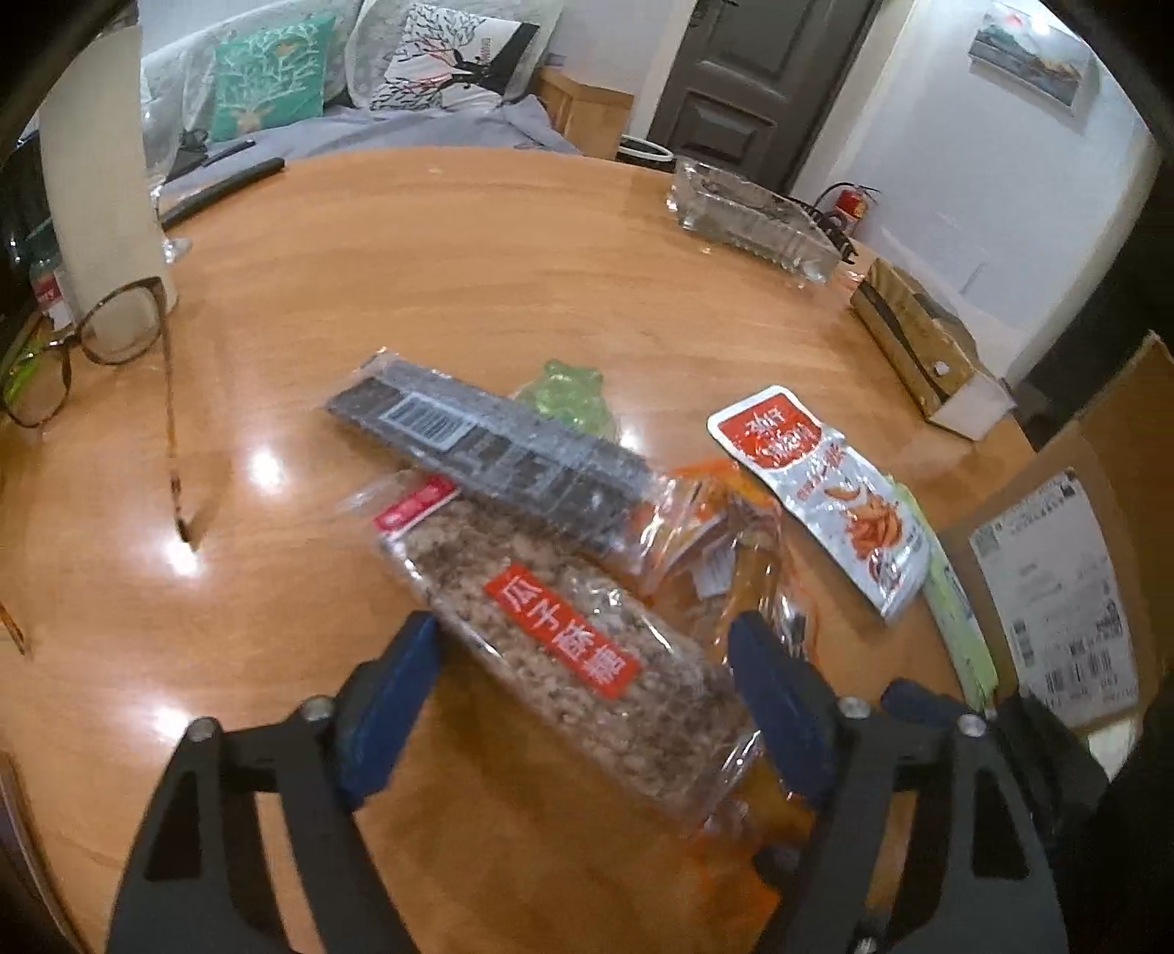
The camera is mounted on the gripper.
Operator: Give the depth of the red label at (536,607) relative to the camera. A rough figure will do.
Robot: That's 12 cm.
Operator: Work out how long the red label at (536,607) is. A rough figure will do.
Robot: Approximately 4 cm.
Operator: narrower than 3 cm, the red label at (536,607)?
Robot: yes
